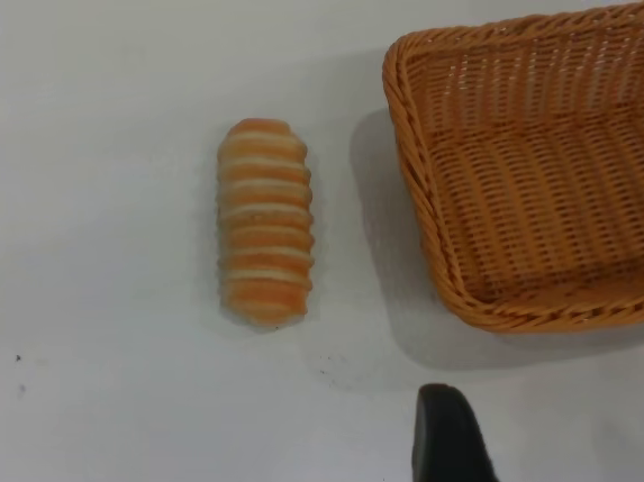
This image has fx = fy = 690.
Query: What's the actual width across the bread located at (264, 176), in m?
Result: 0.06 meters
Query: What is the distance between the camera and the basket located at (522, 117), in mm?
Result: 476 millimeters
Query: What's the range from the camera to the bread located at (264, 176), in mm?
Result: 422 millimeters
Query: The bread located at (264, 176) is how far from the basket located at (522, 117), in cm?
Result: 19 centimeters
